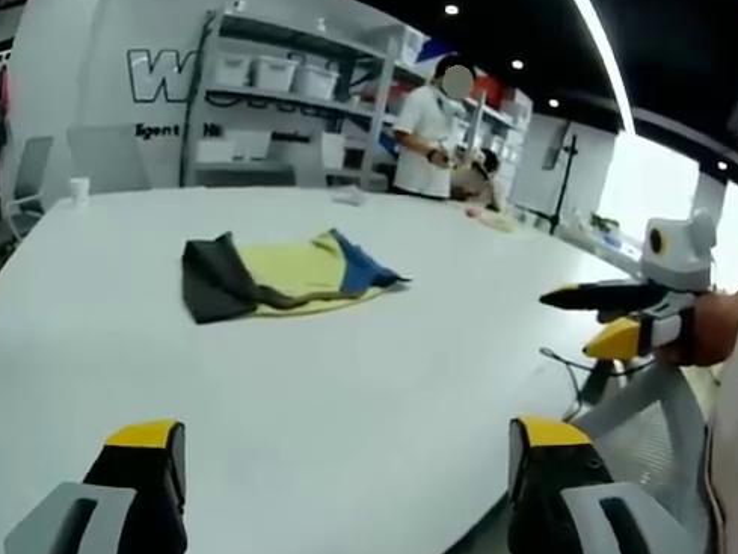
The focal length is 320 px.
The depth of the point at (611, 267) minus the depth of the point at (305, 233) comes out to 67 centimetres.
For the point at (438, 334) versus the point at (375, 123), closer to the camera is the point at (438, 334).
Measured from the camera, the point at (506, 89) is 420 centimetres away.
Measured from the camera, the point at (299, 115) is 271 centimetres away.
